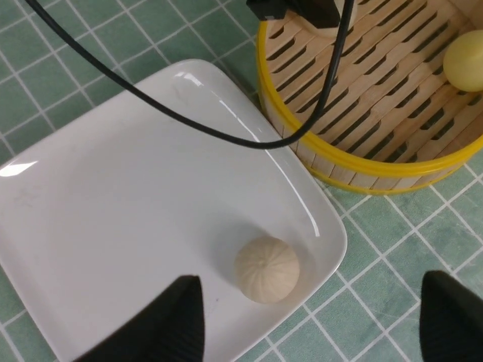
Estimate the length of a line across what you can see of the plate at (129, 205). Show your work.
Actual span ~ 24.7 cm
Opposite edges: (30, 315), (293, 154)
Span in the image = sqrt((293 - 30)**2 + (315 - 154)**2) = 308 px
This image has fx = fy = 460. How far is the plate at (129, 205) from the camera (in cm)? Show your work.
Depth = focal length * actual span / span in the image = 460 * 24.7 / 308 = 36.9 cm
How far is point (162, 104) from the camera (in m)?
0.419
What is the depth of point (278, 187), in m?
0.406
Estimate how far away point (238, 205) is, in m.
0.402
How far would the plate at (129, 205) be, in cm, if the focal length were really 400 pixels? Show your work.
Depth = focal length * actual span / span in the image = 400 * 24.7 / 308 = 32.1 cm
